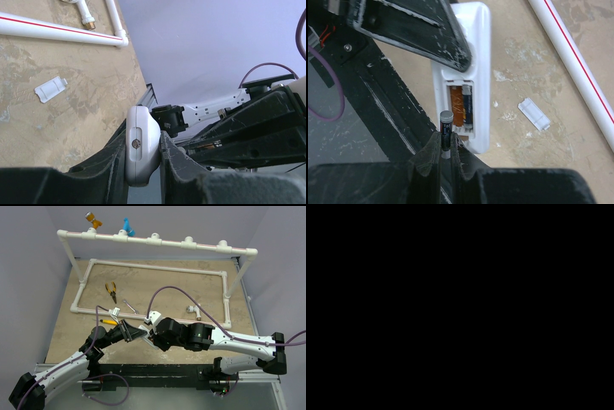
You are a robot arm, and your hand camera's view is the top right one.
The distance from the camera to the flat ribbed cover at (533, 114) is 31 cm.
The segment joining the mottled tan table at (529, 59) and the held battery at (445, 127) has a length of 24 cm.
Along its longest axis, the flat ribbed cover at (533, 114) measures 6 cm.
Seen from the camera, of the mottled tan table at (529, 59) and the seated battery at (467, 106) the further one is the mottled tan table.
